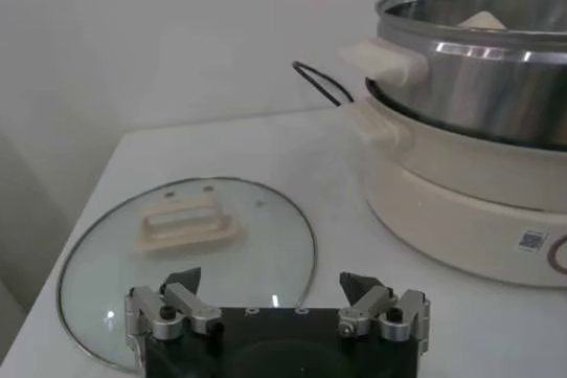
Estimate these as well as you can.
Any idea how wide the beige handle seen at [184, 221] is?
(1) 10.3 cm
(2) 20.4 cm
(3) 5.2 cm
Answer: (3) 5.2 cm
Can u tell how long the beige handle seen at [184, 221] is
(1) 16.2 cm
(2) 52.0 cm
(3) 9.0 cm
(4) 29.0 cm
Answer: (3) 9.0 cm
